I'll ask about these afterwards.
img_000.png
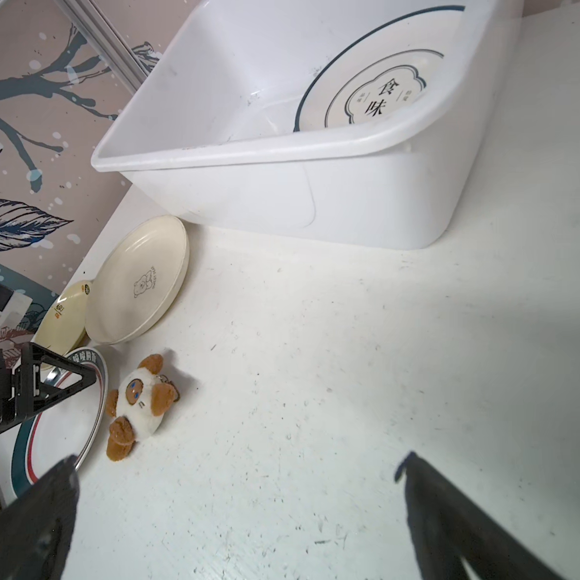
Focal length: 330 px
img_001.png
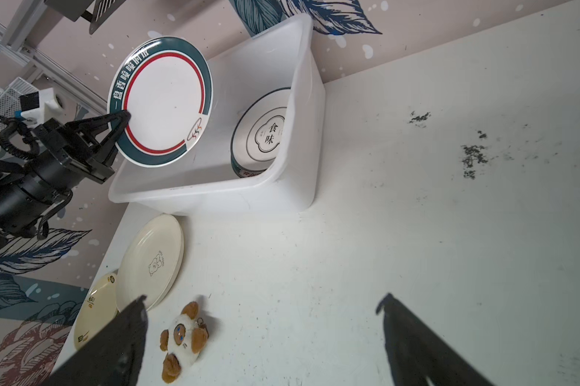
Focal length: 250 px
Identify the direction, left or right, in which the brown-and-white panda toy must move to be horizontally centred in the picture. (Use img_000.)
right

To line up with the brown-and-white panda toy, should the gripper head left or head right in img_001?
left

